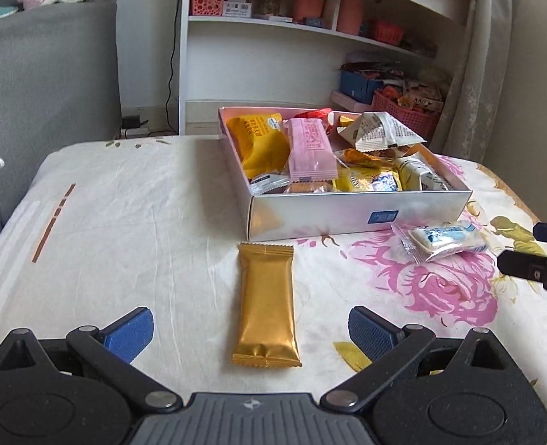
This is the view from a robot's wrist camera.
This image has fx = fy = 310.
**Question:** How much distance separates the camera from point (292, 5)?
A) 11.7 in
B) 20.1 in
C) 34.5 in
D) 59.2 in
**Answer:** C)

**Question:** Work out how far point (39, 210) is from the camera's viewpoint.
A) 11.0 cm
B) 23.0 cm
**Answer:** B)

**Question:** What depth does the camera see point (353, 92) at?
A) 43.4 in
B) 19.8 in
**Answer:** A)

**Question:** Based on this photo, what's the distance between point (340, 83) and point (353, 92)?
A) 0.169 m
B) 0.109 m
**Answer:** B)

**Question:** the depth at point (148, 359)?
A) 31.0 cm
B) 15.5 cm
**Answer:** B)

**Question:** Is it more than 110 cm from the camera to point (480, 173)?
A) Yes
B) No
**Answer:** B)

